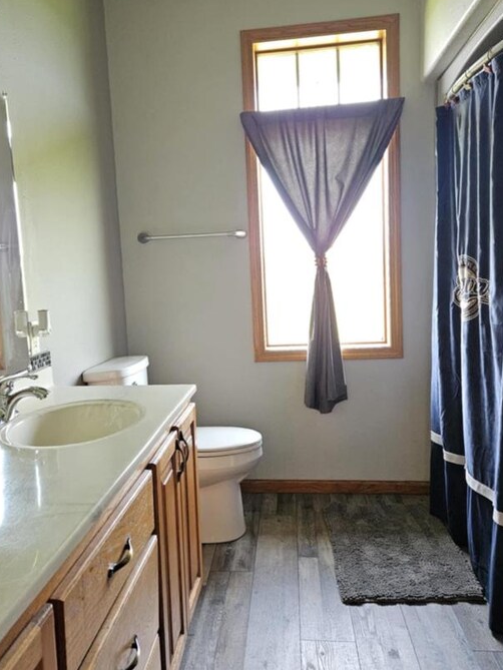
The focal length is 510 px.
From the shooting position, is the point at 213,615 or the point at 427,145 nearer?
the point at 213,615

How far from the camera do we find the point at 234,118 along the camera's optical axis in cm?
262

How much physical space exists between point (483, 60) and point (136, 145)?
1688 mm

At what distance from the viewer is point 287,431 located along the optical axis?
2794 mm

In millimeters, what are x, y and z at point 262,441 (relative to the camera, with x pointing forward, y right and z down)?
(2527, 49, 525)

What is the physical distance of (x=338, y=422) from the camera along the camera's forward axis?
109 inches

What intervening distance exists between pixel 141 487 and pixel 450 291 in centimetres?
160

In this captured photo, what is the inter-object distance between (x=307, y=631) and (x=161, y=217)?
2.02 meters

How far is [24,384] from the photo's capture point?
170cm

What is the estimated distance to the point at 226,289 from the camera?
8.94 feet

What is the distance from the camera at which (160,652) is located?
1.33 m

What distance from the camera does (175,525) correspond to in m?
1.51

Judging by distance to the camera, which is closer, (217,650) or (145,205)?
(217,650)

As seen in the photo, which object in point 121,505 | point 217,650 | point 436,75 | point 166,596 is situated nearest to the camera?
point 121,505

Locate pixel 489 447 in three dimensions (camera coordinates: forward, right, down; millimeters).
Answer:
(1840, 837, 395)

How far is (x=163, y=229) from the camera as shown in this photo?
272 cm

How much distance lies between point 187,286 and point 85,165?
803mm

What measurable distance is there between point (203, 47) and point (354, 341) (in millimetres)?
1722

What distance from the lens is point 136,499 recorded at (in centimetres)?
116

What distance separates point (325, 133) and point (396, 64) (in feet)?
1.58

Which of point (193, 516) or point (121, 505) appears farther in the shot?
point (193, 516)

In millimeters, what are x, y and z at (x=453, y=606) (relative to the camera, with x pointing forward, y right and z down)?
(1891, 729, 983)

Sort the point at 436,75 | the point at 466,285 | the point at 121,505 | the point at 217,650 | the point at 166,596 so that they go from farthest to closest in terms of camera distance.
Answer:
the point at 436,75 → the point at 466,285 → the point at 217,650 → the point at 166,596 → the point at 121,505
